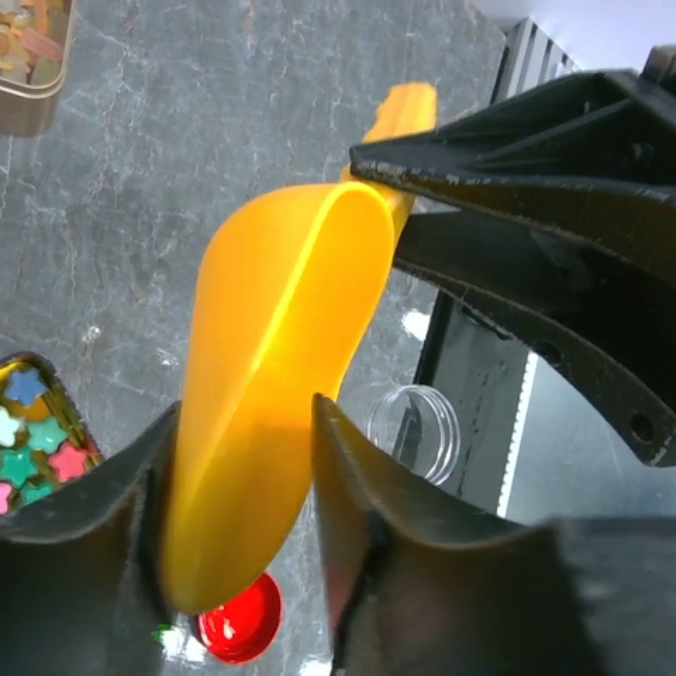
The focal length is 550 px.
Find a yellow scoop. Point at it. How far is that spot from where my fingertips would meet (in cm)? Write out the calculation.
Where the fingertips would meet: at (251, 409), depth ≈ 14.9 cm
Yellow scoop: at (295, 268), depth ≈ 12.4 cm
Forward = object depth − fingertip depth = 12.4 − 14.9 = -2.5 cm
Right of the fingertips ≈ 1.0 cm
Down from the fingertips ≈ -3.5 cm
Distance = √(forward² + right² + down²) = √((-2.5)² + 1.0² + (-3.5)²) = 4.4 cm
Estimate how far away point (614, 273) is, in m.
0.17
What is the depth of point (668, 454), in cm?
14.1
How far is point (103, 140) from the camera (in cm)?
39.9
